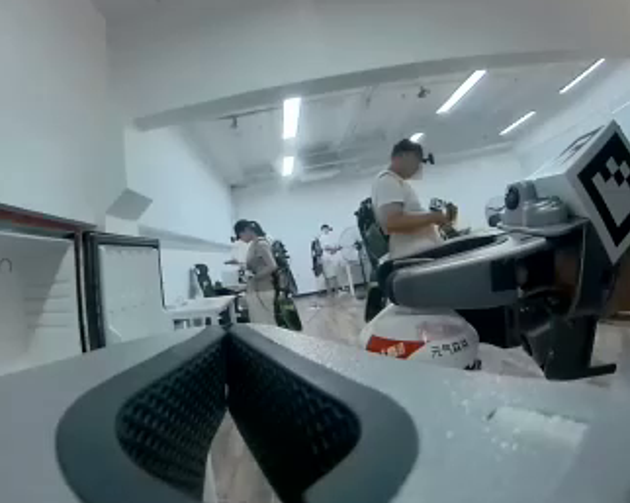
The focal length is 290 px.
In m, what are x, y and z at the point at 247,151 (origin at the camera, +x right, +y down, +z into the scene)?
(-1.038, -1.575, 4.441)

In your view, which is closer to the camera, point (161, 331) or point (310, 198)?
point (161, 331)

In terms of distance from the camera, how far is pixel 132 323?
2.770ft

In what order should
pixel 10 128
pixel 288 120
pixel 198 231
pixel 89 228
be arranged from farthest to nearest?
pixel 288 120 > pixel 198 231 > pixel 89 228 > pixel 10 128

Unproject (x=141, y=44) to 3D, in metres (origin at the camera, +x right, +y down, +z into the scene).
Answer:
(-1.214, -1.497, 1.544)

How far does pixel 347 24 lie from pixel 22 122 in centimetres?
211.5

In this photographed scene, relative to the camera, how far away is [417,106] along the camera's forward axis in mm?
4344

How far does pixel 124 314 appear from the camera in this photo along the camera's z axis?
0.805m

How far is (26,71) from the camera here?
0.771 metres

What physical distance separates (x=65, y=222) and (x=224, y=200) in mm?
3666

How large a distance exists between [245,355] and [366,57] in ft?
7.056

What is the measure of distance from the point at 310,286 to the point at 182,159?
312.7 centimetres

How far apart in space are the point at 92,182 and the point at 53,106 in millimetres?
518

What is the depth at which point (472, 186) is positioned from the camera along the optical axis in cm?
544.6

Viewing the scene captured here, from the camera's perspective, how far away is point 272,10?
1660 mm

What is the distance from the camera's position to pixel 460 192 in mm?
5424

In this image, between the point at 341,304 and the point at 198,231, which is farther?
the point at 341,304

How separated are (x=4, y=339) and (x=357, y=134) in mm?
5178

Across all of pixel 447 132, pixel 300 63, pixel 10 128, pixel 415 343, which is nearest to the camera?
pixel 415 343

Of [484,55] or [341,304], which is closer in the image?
[484,55]

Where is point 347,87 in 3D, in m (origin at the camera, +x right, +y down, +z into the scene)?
(0.279, -1.134, 1.920)

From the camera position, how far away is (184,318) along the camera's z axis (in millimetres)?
2295

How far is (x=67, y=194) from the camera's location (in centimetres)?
116.2
